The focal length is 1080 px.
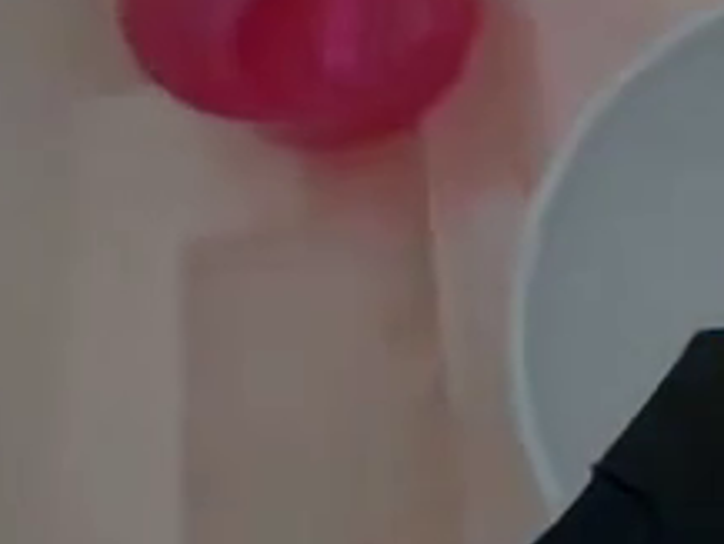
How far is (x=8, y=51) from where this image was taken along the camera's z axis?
44.6 centimetres

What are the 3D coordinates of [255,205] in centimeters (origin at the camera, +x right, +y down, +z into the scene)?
(-3.3, -2.3, 38.0)

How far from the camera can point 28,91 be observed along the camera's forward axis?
434 mm

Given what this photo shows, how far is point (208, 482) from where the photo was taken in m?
0.35

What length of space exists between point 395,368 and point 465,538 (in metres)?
0.06

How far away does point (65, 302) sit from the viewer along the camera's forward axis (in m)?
0.40

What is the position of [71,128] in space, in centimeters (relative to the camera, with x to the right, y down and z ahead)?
(-10.0, -5.2, 42.1)

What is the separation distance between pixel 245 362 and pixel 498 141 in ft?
0.35

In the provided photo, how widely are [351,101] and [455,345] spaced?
0.09 m

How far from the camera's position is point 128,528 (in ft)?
1.18

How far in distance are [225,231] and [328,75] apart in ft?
0.20

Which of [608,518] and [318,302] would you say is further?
[318,302]

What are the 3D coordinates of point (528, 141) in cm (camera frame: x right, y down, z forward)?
(5.4, -4.2, 34.8)

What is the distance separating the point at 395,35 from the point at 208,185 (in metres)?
0.08

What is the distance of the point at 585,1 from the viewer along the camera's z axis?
0.36 meters

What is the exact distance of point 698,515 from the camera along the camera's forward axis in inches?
2.59

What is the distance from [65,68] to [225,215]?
0.319 feet

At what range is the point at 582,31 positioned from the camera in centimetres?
35.3

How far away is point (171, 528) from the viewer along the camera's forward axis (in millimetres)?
354
